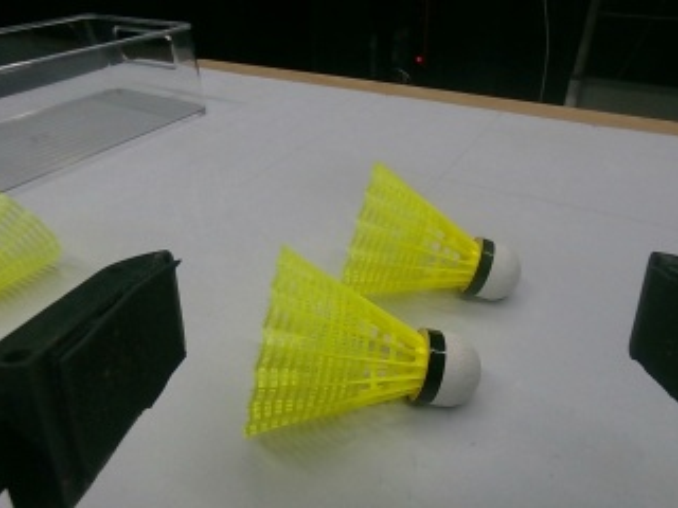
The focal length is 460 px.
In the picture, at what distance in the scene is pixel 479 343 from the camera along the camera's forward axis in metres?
0.192

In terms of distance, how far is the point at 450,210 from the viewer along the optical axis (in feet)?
0.917

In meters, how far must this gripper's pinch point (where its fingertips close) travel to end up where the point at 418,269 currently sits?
0.088

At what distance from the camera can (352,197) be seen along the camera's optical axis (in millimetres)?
299

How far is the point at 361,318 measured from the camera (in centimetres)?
15.3

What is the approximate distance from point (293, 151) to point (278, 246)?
0.425 feet

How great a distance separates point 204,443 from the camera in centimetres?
16.4

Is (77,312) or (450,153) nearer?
(77,312)

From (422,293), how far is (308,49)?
4.862ft

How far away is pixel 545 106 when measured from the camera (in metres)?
0.436

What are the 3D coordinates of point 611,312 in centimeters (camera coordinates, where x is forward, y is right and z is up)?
(20.2, 12.4, -2.7)

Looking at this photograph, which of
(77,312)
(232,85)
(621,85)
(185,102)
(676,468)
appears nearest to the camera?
(77,312)

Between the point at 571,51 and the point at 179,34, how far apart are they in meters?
1.389

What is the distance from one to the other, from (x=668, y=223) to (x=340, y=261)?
0.631 ft

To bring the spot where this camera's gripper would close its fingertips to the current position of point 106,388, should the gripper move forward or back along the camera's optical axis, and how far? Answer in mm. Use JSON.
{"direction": "back", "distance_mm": 46}

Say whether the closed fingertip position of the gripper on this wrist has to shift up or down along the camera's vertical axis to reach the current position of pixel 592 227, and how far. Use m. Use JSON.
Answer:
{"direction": "up", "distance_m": 0.022}

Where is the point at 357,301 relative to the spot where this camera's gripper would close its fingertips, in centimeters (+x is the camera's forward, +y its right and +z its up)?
(4.5, -1.0, -1.0)

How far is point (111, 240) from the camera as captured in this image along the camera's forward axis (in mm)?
274

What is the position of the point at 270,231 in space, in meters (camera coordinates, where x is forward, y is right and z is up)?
(0.272, -0.040, 0.013)

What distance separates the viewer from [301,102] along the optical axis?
1.504 feet

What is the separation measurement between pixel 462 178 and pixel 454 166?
0.020 m

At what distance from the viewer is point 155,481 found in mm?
154

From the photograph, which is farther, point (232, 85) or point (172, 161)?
point (232, 85)

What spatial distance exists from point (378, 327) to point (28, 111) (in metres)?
0.311

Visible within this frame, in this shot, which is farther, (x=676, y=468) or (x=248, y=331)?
(x=248, y=331)

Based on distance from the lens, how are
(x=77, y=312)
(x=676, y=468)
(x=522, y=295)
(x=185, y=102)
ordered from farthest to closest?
(x=185, y=102) → (x=522, y=295) → (x=676, y=468) → (x=77, y=312)

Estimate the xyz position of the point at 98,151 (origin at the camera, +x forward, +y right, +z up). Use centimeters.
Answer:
(38.1, -19.2, 8.3)
